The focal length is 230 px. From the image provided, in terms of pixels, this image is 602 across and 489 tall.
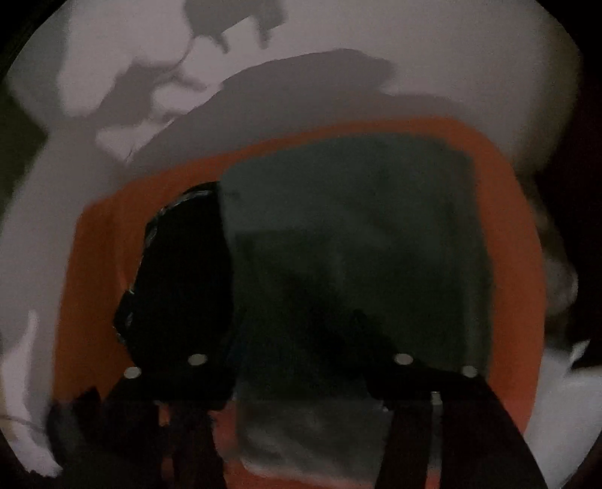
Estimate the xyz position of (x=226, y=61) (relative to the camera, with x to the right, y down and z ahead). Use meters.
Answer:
(-0.126, -0.324, 0.274)

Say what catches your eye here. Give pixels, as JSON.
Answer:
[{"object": "green garment", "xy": [350, 240]}, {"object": "black garment", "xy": [180, 278]}, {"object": "orange desk", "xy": [98, 263]}]

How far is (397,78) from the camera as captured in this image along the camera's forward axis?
277 millimetres

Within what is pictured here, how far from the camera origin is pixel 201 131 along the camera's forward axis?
42.2 centimetres

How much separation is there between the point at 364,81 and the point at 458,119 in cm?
19.7

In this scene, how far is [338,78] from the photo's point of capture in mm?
301

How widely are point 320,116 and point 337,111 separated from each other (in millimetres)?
33

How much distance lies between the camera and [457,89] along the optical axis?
25.6cm

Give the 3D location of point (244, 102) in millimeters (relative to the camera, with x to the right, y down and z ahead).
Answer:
(-106, -283, 357)

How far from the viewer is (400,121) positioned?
1.125 feet

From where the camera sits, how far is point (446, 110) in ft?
1.00

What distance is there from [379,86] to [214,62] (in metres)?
0.28

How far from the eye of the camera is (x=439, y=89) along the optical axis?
0.27 metres

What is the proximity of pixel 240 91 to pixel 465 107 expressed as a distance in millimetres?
418

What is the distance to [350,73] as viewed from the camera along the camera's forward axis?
11.34 inches
